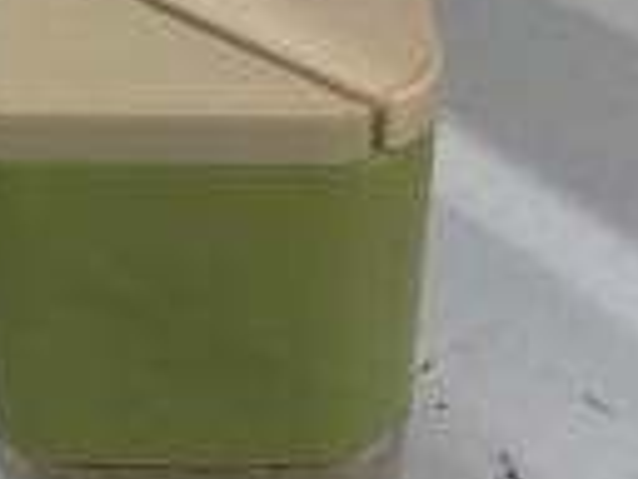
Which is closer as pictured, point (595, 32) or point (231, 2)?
point (231, 2)

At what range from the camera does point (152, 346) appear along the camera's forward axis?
128 millimetres

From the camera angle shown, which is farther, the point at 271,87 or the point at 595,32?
the point at 595,32

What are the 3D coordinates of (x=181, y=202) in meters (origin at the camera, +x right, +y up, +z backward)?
(-0.015, 0.004, -0.117)

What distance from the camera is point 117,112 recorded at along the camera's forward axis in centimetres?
11.1

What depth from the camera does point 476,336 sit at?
270mm

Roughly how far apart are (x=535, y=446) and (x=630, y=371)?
3.6 cm

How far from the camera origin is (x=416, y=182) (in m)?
0.12

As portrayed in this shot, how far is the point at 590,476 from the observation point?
0.23m

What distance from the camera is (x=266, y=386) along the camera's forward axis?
132 millimetres

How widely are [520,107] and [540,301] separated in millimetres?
99

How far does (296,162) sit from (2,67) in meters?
0.03

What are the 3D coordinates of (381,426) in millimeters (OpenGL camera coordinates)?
(8, -25, -143)

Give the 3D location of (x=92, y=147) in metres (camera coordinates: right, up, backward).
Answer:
(-0.024, 0.010, -0.112)

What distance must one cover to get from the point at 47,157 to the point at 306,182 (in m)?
0.03

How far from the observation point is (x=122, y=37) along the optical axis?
0.404 feet

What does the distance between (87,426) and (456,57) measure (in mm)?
277

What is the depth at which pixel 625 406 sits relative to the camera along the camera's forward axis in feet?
0.82

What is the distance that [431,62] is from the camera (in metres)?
0.12

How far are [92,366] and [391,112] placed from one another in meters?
0.05
